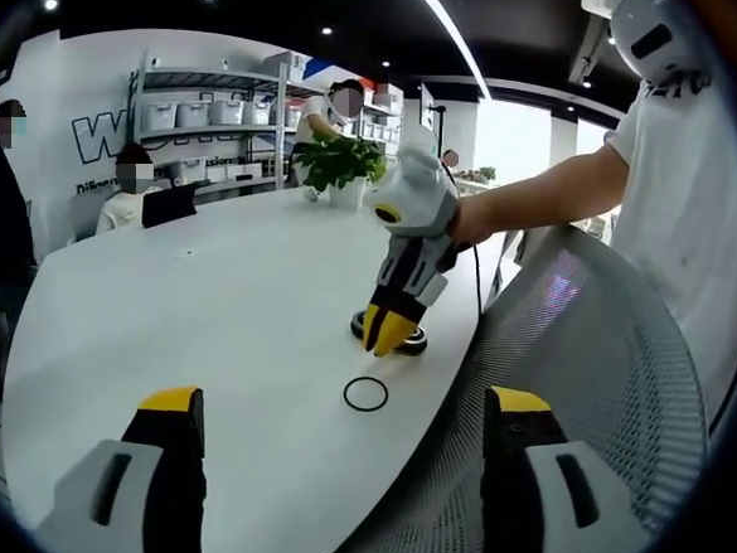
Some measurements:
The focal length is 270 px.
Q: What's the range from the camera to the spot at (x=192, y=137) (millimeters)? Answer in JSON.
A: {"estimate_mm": 2025}
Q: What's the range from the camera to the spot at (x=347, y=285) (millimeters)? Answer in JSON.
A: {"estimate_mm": 451}
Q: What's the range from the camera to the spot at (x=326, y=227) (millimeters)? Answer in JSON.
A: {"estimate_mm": 754}
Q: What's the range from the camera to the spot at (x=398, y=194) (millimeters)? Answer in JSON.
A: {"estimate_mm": 224}
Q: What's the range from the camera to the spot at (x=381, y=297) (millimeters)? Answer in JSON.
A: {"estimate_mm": 281}
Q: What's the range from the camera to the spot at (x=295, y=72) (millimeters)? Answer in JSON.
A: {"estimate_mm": 2254}
